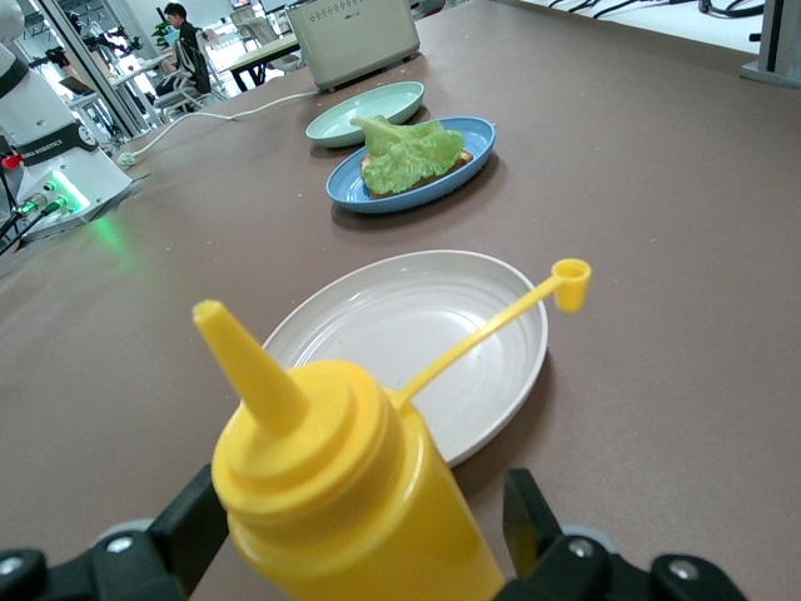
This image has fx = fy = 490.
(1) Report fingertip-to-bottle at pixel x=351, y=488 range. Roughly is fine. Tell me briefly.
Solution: approx 83 millimetres
